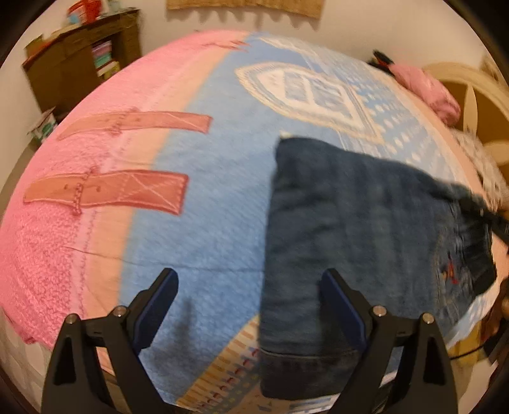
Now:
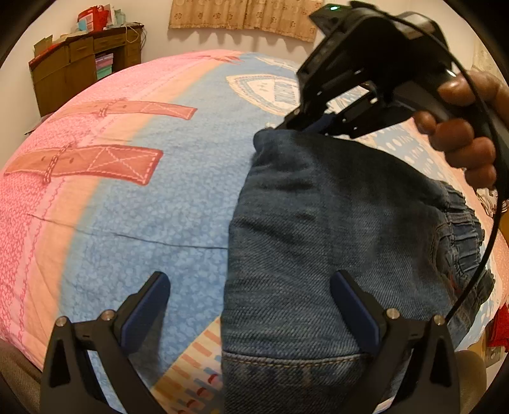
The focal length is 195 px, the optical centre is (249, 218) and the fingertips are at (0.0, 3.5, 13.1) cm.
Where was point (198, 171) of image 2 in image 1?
[224, 196]
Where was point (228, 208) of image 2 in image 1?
[254, 233]
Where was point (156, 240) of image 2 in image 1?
[199, 267]
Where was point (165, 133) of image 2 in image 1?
[186, 152]
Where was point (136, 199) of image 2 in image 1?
[174, 229]
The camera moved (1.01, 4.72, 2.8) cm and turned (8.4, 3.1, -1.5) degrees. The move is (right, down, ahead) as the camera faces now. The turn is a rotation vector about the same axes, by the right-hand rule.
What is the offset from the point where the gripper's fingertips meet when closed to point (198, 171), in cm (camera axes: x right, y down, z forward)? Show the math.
In image 1: (224, 196)
Lens distortion: small
With the camera's turn undone = (224, 196) rotated by (-8.4, -3.1, 1.5) degrees = (214, 224)
Disparity in y = 224 - 171 = 53 px
Pixels from centre = 224 - 218 = 6 px
Depth = (focal length * move down - pixels from centre * move ahead) / disparity = (195 * 4.72 - 6 * 2.8) / 53 = (920.4 - 16.8) / 53 = 903.6 / 53 = 17.0 cm
Right of the camera ≈ -4.6 cm
Down from the camera ≈ -4.2 cm
Offset = (right, down, depth) - fingertips = (-4.6, -4.2, 17.0) - (0.0, 3.5, 13.1) = (-4.6, -7.7, 3.9) cm
If I closed now, would that point be between the fingertips? no
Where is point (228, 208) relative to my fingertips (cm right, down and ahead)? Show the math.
In image 1: (254, 233)
Lens distortion: small
With the camera's turn undone = (254, 233) rotated by (-8.4, -3.1, 1.5) degrees = (243, 262)
Disparity in y = 262 - 208 = 54 px
Pixels from centre = 262 - 218 = 44 px
Depth = (focal length * move down - pixels from centre * move ahead) / disparity = (195 * 4.72 - 44 * 2.8) / 54 = (920.4 - 123.2) / 54 = 797.2 / 54 = 14.8 cm
Right of the camera = (x - centre x) * depth / focal length = (228 - 249) * 14.8 / 195 = -1.6 cm
Down from the camera = (y - centre y) * depth / focal length = (208 - 218) * 14.8 / 195 = -0.8 cm
Offset = (right, down, depth) - fingertips = (-1.6, -0.8, 14.8) - (0.0, 3.5, 13.1) = (-1.6, -4.3, 1.7) cm
If I closed now, would that point be between the fingertips? no
